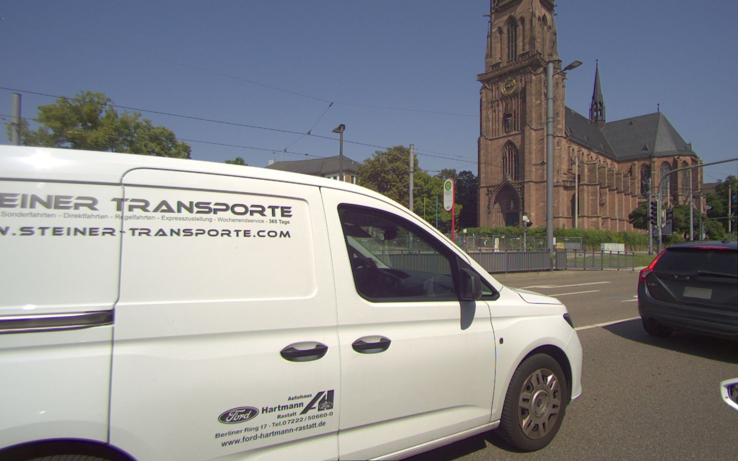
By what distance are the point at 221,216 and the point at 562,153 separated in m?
81.9

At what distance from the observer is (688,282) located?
5.10m

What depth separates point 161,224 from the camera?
1.63 m

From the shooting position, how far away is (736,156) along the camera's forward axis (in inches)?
728

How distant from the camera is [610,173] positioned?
251 ft

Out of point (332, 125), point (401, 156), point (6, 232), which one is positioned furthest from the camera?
point (401, 156)

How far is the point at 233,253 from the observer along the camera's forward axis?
1.64 metres

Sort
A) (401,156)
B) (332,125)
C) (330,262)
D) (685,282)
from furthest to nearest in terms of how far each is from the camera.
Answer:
1. (401,156)
2. (685,282)
3. (330,262)
4. (332,125)

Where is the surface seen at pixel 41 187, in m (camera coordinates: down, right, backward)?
(-0.17, -1.27, -1.45)

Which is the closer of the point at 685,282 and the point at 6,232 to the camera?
the point at 6,232

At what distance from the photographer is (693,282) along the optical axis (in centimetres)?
503

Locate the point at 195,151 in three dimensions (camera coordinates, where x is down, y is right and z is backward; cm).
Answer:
(-36, -80, -172)

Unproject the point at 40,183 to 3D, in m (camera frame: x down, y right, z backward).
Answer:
(-0.18, -1.28, -1.46)

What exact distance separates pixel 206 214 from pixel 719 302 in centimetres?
594

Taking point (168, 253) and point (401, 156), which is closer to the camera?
point (168, 253)

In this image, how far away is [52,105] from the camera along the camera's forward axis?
1458 mm

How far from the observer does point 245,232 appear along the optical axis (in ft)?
5.65

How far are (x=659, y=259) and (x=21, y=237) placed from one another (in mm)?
6678

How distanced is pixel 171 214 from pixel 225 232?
224 mm

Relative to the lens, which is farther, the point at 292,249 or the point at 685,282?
the point at 685,282

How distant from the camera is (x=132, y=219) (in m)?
1.54

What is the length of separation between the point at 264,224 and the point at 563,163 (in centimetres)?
8131

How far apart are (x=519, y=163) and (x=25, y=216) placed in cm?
7427
